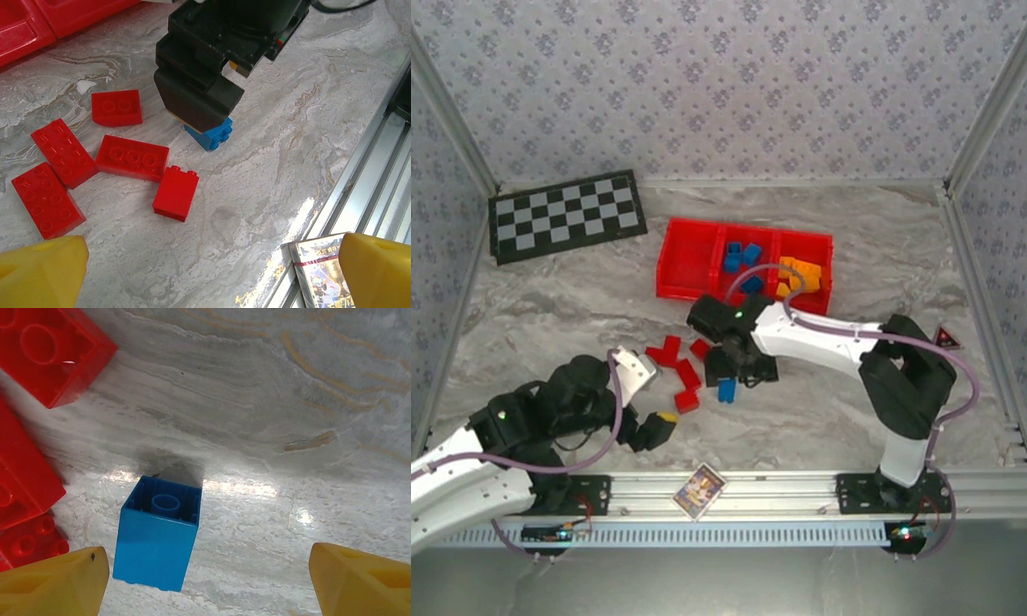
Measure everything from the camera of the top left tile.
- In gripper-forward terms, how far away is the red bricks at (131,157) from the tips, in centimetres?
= 14.7
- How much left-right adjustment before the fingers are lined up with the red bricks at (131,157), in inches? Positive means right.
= -3.0
